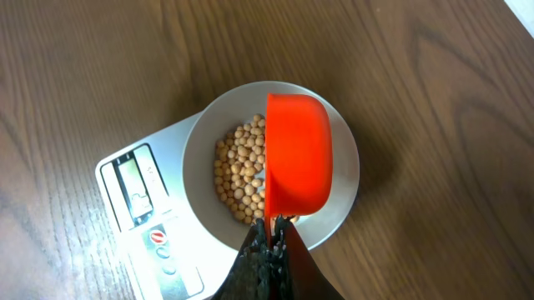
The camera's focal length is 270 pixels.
Q: Give me a length estimate for the scoop.
1. 5.5 cm
2. 3.7 cm
A: 1
Q: Which is further into the scene, the white scale seen at (177, 259) or the scoop?
1. the scoop
2. the white scale
A: 2
Q: how far is the scoop seen at (297, 127) from the white bowl seen at (242, 102) in real life
1. 2.1 cm
2. 4.4 cm
3. 20.5 cm
4. 9.5 cm
A: 4
